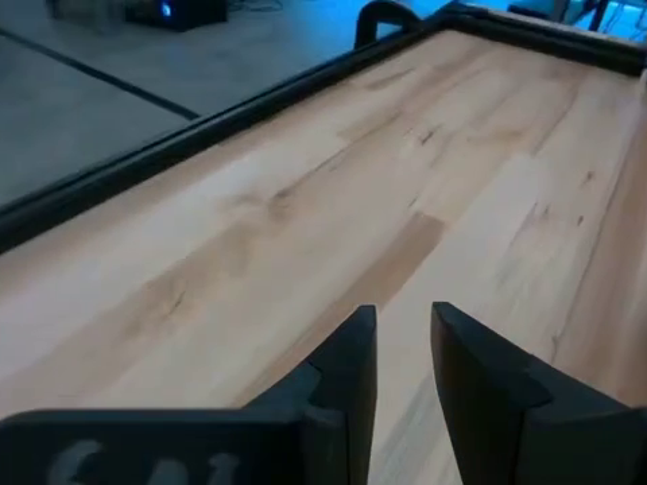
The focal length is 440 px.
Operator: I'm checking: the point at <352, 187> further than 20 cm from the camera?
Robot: Yes
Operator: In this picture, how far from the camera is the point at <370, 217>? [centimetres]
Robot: About 34 cm from the camera.
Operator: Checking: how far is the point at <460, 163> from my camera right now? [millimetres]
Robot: Estimated at 397 mm.
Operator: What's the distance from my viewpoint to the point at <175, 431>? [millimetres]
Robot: 36 mm, roughly.
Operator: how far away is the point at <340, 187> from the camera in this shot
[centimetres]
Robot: Looks like 36 cm.
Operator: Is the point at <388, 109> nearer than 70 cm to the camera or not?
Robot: Yes
